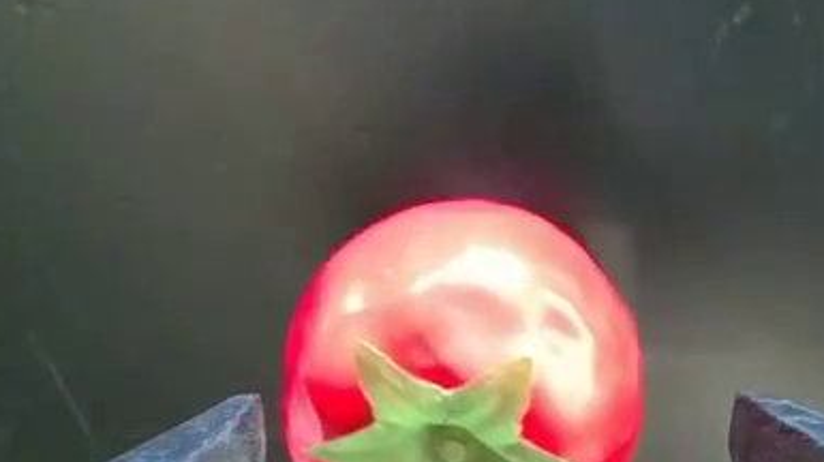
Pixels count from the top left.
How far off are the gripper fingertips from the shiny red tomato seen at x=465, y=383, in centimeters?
0.9 cm

